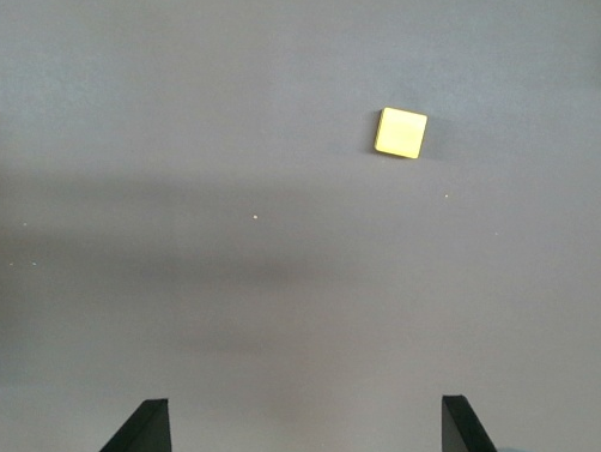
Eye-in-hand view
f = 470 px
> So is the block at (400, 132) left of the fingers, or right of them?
Right!
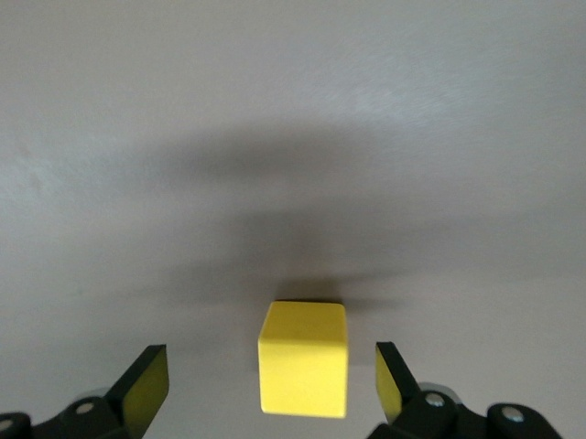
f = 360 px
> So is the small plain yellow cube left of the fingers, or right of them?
Right!
